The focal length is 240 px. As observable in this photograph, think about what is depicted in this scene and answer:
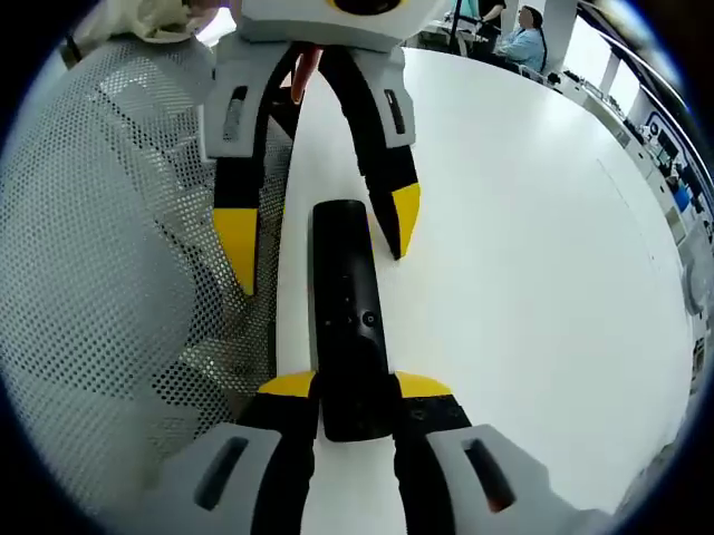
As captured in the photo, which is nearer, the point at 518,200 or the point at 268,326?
the point at 268,326

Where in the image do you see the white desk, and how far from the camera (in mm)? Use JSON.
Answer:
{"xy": [526, 223], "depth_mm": 170}

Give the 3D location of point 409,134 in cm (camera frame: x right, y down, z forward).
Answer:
(3.0, -7.4, 11.2)

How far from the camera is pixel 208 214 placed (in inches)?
5.46

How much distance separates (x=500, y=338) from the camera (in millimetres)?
132

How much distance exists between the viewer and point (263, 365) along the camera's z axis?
0.14m

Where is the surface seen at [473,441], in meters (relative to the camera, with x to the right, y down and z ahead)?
(0.036, 0.053, 0.050)

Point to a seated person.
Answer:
(521, 44)

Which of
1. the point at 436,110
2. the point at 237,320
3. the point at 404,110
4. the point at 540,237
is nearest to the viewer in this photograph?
the point at 404,110

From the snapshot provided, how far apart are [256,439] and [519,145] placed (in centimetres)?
36.9

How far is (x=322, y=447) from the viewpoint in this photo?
10.9 cm

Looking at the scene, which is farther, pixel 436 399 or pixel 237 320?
pixel 237 320

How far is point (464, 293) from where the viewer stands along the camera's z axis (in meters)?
0.15

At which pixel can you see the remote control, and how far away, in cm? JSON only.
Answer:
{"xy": [349, 317], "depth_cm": 12.8}

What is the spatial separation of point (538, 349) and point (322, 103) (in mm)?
359

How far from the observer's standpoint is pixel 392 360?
0.431 ft

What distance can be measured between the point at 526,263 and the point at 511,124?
0.840ft

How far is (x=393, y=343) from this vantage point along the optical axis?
0.14 metres

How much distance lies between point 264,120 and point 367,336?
12.1cm

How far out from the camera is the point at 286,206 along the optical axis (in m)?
0.18
